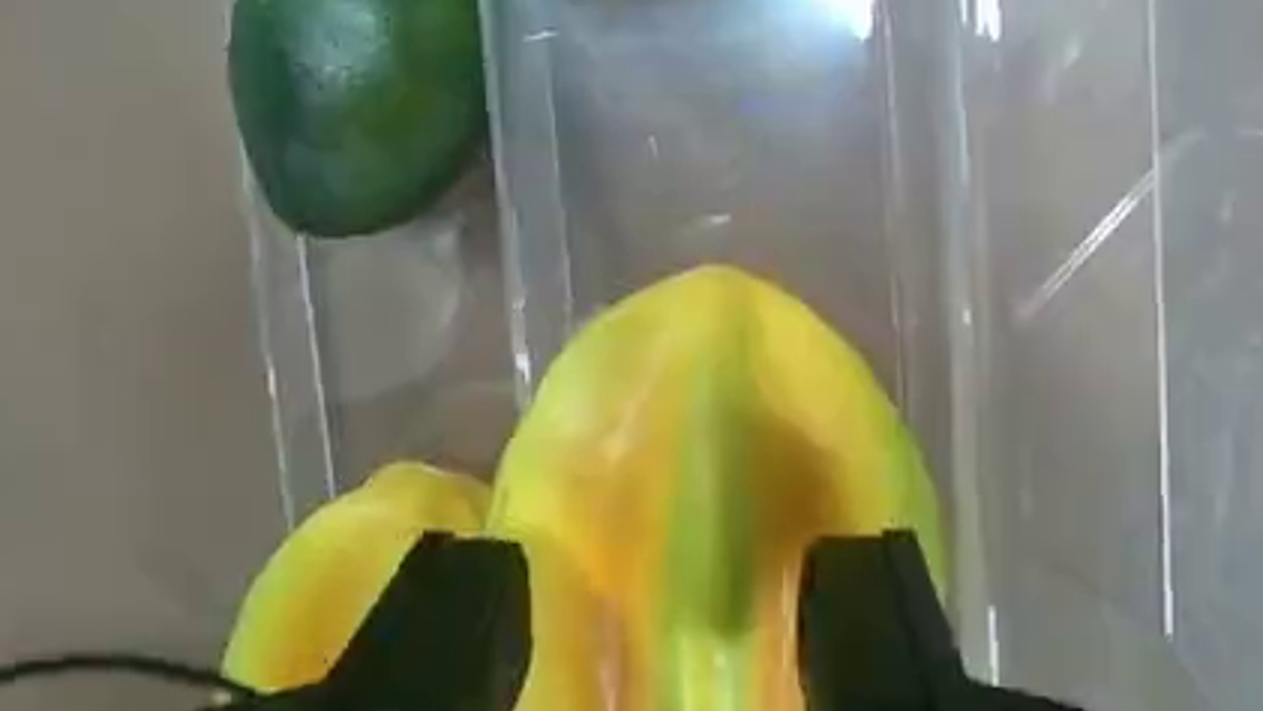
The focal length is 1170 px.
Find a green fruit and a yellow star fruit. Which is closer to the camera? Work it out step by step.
Green fruit: pixel (352, 40), depth ≈ 22.8 cm
Yellow star fruit: pixel (706, 433), depth ≈ 16.7 cm
Comparison: 16.7 < 22.8
Closer: yellow star fruit
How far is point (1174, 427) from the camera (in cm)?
31.4
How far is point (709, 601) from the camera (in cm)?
16.5
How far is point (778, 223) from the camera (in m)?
0.313
